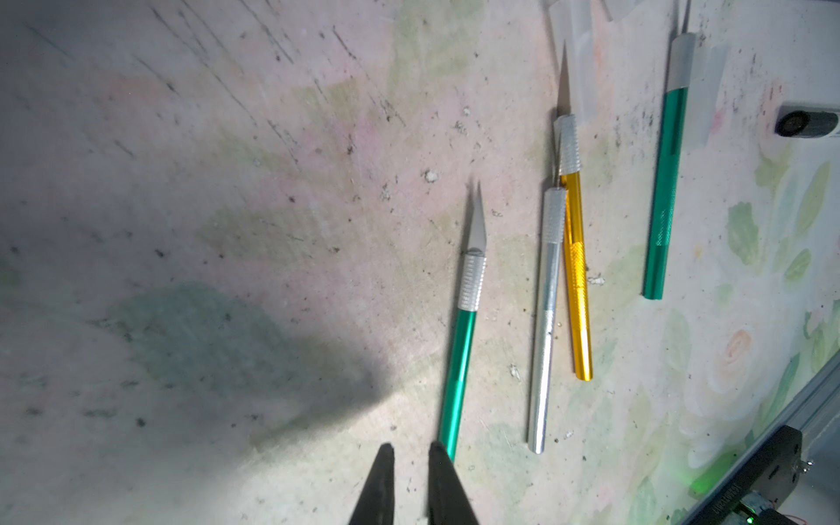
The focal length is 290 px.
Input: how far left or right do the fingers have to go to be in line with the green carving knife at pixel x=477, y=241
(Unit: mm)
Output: right: 25
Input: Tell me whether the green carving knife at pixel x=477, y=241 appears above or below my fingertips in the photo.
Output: above
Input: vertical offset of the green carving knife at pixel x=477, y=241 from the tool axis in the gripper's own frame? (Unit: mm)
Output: up: 49
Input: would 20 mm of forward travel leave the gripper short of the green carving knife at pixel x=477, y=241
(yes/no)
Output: yes
